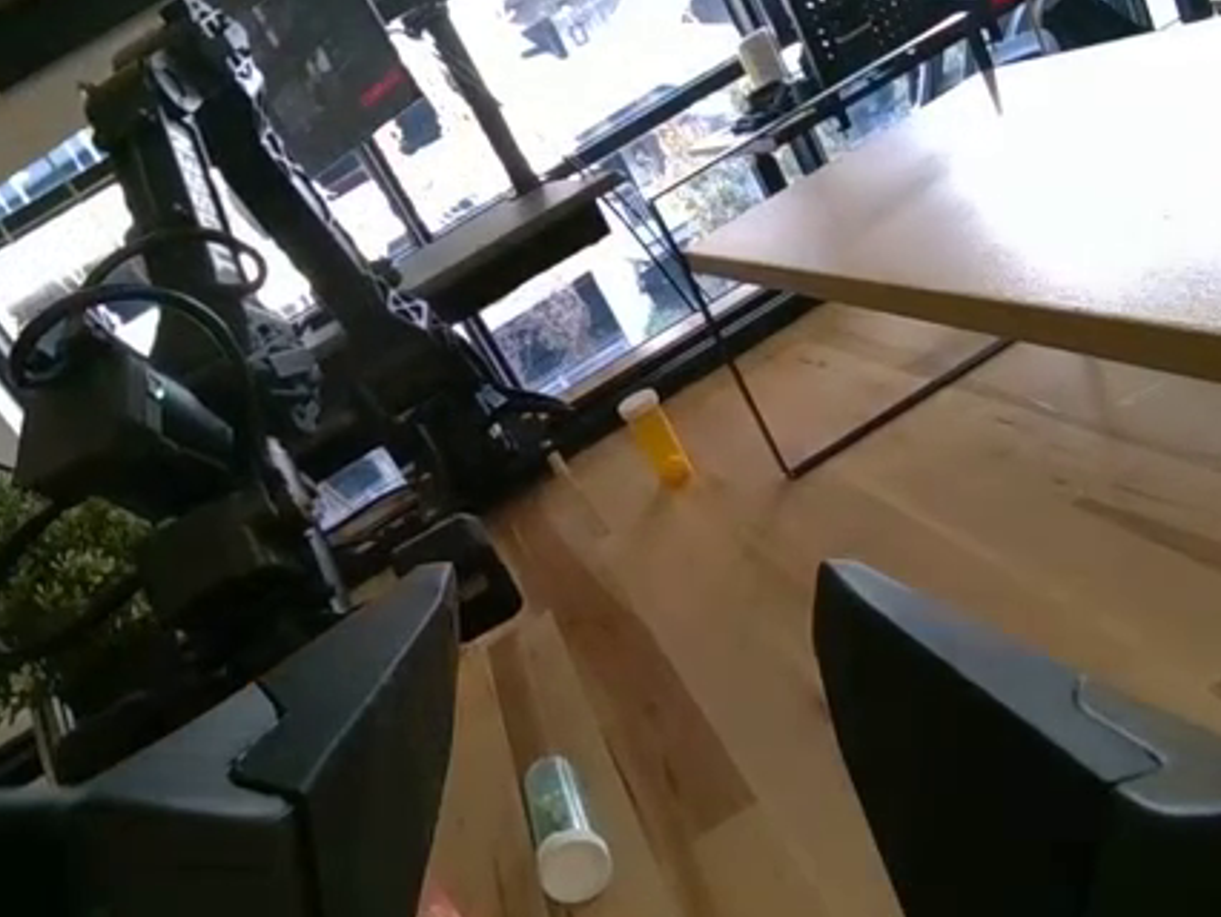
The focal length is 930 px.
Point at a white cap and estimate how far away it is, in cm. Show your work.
Position in the image: (574, 852)
Endpoints: (539, 875), (609, 857)
Span in pixels = √((609 - 539)² + (875 - 857)²) = 72 px
Real span ≈ 2.6 cm
Distance = focal length · real span / span in pixels = 930 · 2.6 / 72 = 33.6 cm
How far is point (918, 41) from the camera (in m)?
2.385
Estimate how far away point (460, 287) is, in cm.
109.6
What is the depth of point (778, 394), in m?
0.656
